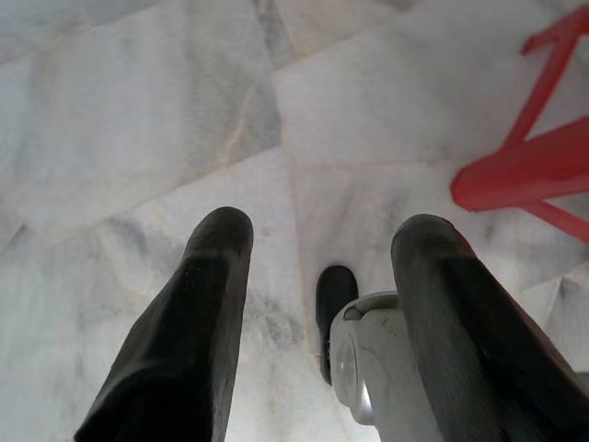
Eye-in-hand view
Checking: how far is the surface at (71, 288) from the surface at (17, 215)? About 163 millimetres apart.
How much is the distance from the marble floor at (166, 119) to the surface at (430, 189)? That's roughly 484 millimetres.
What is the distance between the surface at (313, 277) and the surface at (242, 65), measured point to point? My estimate is 398 millimetres.
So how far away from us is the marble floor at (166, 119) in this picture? It's 670 millimetres away.
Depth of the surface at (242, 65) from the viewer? Looks like 675 millimetres.
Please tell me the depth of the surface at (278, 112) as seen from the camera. Depth: 667 millimetres.
